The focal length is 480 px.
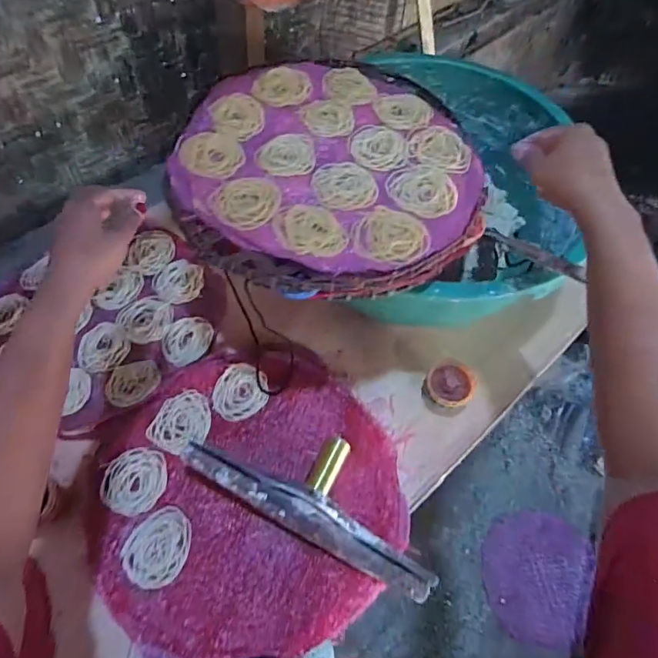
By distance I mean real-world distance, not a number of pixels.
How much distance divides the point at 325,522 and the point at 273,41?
95.5cm

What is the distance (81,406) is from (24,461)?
298 mm

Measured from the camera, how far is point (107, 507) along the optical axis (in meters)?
0.580

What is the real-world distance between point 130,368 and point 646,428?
60.6 cm

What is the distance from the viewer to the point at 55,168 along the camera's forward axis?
2.828 ft

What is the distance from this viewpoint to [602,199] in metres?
0.420

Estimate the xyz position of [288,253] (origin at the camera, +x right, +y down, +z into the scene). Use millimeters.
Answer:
(-41, -78, 483)

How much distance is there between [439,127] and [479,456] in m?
1.250

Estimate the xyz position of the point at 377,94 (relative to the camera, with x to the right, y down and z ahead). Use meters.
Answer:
(0.064, -0.315, 0.634)

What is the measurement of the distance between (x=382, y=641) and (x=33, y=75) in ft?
5.129

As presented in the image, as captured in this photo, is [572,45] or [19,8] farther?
[572,45]

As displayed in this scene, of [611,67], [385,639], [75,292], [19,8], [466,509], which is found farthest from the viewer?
[611,67]

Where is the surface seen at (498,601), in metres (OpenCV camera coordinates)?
(0.493, 0.795, 1.435)

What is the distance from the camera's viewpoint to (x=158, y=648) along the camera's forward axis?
1.709 ft

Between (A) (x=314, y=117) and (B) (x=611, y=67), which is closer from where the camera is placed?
(A) (x=314, y=117)

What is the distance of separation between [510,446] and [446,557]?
0.440 meters

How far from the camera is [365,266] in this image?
483 millimetres

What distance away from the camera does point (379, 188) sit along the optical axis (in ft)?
1.817

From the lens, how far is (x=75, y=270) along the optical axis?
1.283 ft

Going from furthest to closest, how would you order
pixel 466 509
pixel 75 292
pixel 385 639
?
pixel 466 509 > pixel 385 639 > pixel 75 292

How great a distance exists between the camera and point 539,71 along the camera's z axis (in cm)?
186.6

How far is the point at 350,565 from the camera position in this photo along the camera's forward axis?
54.3cm

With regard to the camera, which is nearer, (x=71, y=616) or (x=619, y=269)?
(x=619, y=269)
